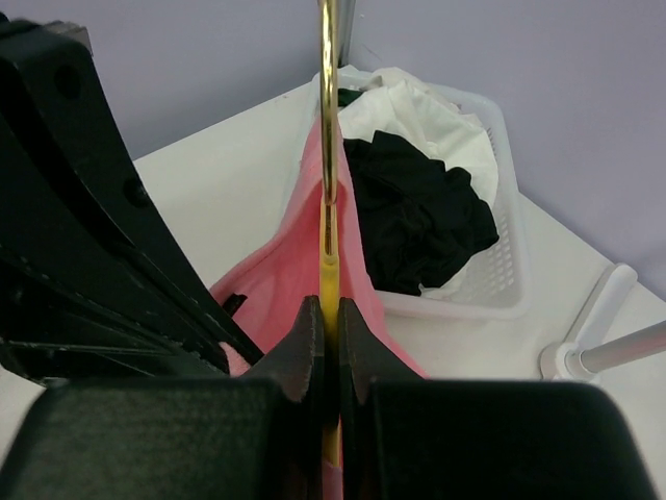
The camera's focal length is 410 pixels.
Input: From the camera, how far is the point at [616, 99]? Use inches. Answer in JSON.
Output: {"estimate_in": 18.4}
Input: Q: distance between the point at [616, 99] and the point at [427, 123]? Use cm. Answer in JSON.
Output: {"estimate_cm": 21.7}
